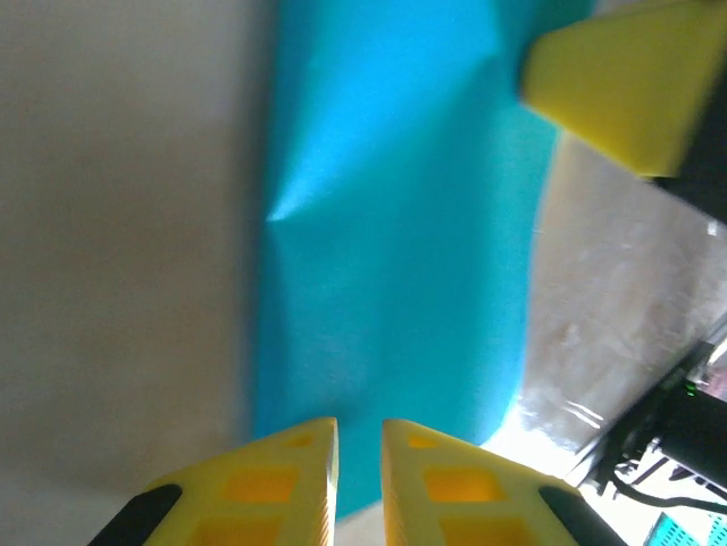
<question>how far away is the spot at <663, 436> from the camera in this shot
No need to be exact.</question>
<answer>36 cm</answer>
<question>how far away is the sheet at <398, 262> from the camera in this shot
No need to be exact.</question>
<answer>11 cm</answer>
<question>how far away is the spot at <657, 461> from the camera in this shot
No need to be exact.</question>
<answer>39 cm</answer>
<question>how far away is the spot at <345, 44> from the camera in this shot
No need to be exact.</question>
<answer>8 cm</answer>
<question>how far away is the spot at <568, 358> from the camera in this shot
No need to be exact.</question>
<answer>20 cm</answer>
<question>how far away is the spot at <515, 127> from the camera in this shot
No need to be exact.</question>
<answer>12 cm</answer>
